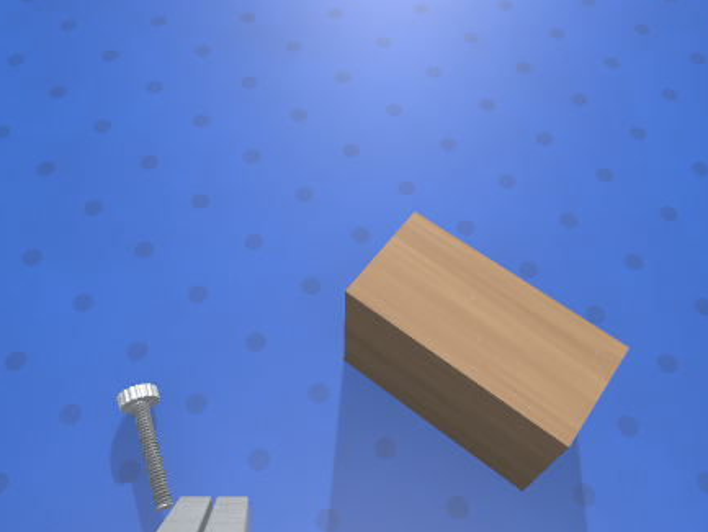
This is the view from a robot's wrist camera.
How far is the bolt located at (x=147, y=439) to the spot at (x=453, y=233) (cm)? 9.9 cm.
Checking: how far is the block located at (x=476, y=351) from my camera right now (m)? 0.145 m.
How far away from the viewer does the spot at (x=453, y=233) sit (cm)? 20.5 cm.
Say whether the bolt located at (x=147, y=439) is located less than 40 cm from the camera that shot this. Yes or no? Yes.
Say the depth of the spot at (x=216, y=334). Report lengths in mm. 189 mm.
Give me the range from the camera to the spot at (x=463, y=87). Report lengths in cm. 23.3 cm.
